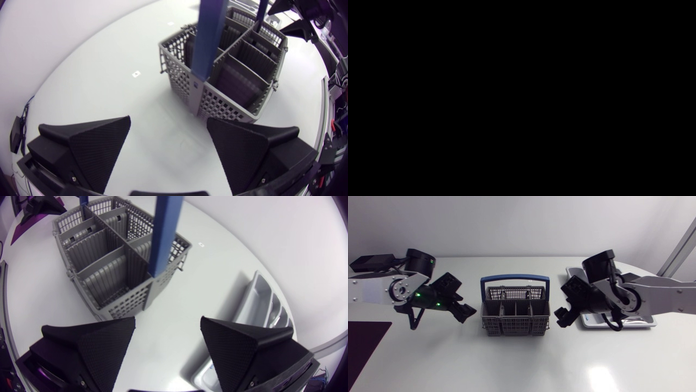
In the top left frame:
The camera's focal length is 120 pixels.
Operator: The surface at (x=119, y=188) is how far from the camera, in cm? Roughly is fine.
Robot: I'd estimate 16 cm.
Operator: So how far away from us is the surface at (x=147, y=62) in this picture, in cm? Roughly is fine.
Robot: Somewhere near 30 cm.
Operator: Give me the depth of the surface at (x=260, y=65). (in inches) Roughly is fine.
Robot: The depth is 6 in.
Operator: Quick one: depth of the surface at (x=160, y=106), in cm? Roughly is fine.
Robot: The depth is 24 cm.
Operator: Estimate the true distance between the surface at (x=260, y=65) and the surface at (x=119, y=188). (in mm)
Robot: That's roughly 335 mm.
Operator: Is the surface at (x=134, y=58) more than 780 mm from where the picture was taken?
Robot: No.
